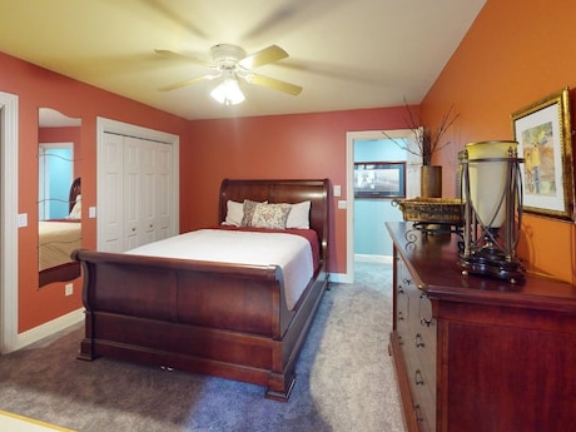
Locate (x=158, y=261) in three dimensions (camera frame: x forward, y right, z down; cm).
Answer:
(216, -87, 31)

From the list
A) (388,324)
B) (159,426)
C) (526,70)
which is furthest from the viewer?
(388,324)

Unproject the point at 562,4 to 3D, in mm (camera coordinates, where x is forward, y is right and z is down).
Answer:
(1134, 978, -752)

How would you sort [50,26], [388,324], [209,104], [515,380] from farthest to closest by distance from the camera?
1. [209,104]
2. [388,324]
3. [50,26]
4. [515,380]

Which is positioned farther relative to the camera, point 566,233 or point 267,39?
point 267,39

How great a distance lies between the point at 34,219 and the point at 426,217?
126 inches

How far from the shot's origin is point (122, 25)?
2174 mm

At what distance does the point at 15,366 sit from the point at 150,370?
3.43ft

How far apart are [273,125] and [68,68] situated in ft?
8.23

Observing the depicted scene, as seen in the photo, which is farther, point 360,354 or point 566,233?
point 360,354

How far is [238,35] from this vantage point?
7.51 ft

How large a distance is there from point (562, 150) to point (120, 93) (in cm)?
405

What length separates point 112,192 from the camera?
370 centimetres

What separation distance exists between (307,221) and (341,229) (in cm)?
56

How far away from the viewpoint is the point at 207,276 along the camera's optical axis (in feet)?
7.14

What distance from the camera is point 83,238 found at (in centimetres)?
338

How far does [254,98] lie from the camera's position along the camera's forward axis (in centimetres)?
384

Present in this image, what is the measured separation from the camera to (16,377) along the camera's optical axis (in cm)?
226

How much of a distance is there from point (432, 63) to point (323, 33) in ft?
3.70

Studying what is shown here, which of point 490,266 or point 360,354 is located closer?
point 490,266

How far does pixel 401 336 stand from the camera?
2.13 m

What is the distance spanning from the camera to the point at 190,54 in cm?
266

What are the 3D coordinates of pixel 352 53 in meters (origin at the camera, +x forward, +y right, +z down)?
(2.58, 0.52, -1.31)
